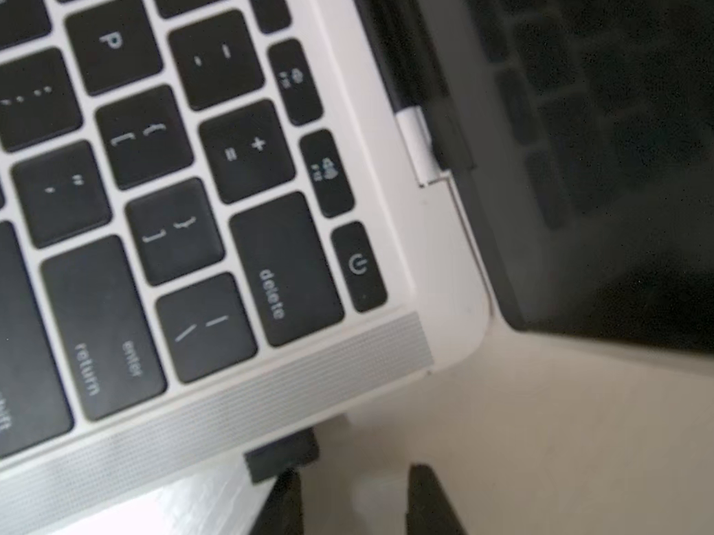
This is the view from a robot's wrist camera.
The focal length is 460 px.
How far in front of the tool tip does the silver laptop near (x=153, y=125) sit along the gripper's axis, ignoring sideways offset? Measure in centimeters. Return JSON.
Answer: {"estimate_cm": 3}
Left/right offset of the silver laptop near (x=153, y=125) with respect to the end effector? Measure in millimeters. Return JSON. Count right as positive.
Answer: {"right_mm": -39}
